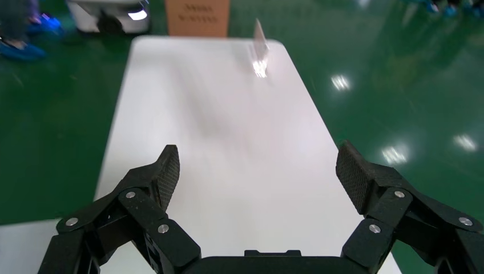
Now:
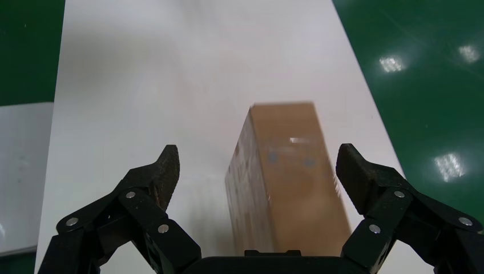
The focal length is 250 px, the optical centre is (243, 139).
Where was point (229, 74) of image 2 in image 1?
[244, 215]
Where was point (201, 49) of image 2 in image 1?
[219, 191]
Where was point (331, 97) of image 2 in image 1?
[341, 238]
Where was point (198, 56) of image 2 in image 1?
[216, 197]
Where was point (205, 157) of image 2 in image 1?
out of view
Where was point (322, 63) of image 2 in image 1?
[328, 202]
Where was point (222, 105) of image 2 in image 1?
[239, 248]
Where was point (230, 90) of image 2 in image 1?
[246, 232]
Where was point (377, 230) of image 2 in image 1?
on the gripper
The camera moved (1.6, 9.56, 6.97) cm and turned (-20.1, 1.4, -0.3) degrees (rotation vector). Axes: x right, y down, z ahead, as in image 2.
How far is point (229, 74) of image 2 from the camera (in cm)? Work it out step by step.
Match in image 1: (244, 215)
Lens distortion: small
Without the rotation = (244, 215) rotated by (20.1, -1.4, 0.3) degrees = (238, 125)
Shift in y = 125 - 74 = 51 px
Pixels from centre = 125 - 139 = -14 px
Depth = (focal length * move down - pixels from centre * move ahead) / shift = (250 * 9.56 - (-14) * 6.97) / 51 = (2390 - (-97.58)) / 51 = 2487.58 / 51 = 48.8 cm
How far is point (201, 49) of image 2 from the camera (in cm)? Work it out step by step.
Match in image 1: (219, 191)
Lens distortion: small
Without the rotation = (219, 191) rotated by (20.1, -1.4, 0.3) degrees = (213, 102)
Shift in y = 102 - 49 = 53 px
Pixels from centre = 102 - 139 = -37 px
Depth = (focal length * move down - pixels from centre * move ahead) / shift = (250 * 9.56 - (-37) * 6.97) / 53 = (2390 - (-257.89)) / 53 = 2647.89 / 53 = 50.0 cm
